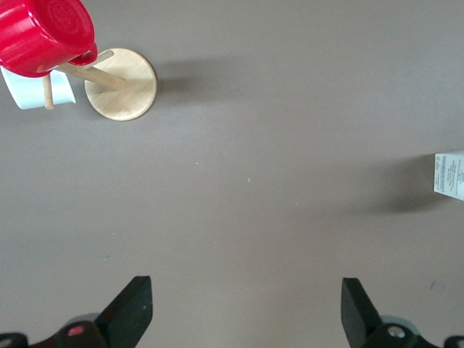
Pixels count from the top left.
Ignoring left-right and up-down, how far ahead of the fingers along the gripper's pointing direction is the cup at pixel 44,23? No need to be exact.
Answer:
The cup at pixel 44,23: 5 in.
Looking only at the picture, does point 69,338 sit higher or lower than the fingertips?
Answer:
In the picture, point 69,338 appears lower than the fingertips.
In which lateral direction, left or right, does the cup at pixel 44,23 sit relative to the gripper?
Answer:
My answer: left.
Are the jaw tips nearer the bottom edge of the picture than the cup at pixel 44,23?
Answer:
Yes.
